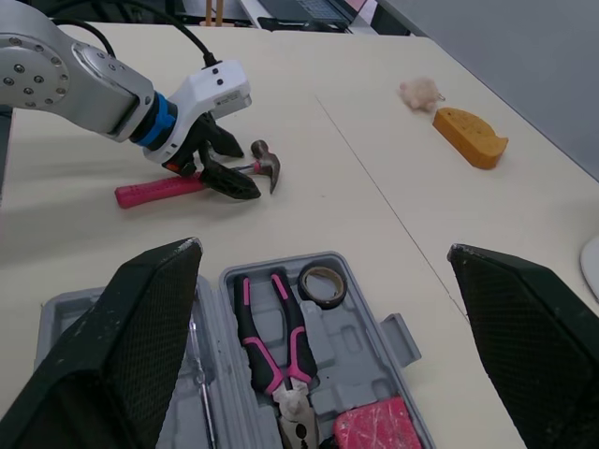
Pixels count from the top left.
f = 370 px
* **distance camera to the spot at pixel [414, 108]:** 599 millimeters
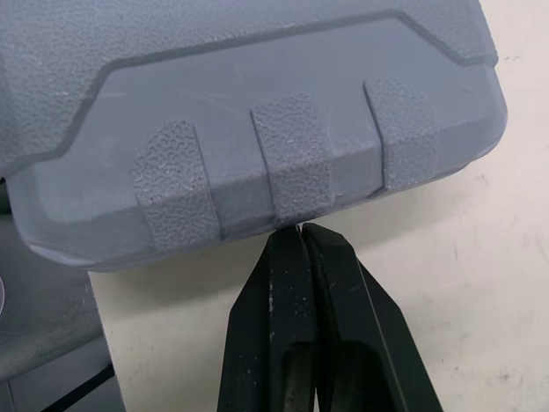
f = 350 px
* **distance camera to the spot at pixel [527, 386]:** 113 millimeters
